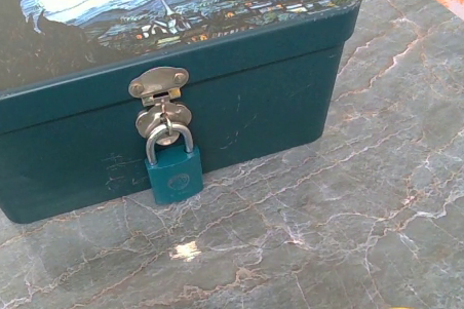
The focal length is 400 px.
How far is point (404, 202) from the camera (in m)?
0.180
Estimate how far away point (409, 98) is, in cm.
22.1
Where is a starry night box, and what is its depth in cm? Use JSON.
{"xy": [82, 50], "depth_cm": 15.0}
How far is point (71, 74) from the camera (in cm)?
14.2
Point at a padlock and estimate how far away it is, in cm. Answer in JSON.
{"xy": [172, 166], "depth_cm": 17.7}
